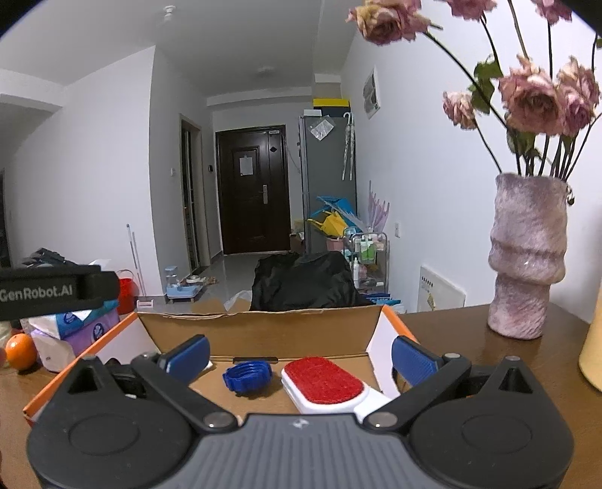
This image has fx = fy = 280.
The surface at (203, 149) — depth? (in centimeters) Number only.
372.9
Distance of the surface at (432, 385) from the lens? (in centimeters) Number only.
6.9
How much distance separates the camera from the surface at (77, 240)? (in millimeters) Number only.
2283
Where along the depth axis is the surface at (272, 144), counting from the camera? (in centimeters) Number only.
421.6
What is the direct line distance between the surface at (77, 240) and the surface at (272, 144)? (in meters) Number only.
3.241
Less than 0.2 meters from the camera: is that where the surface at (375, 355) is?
No
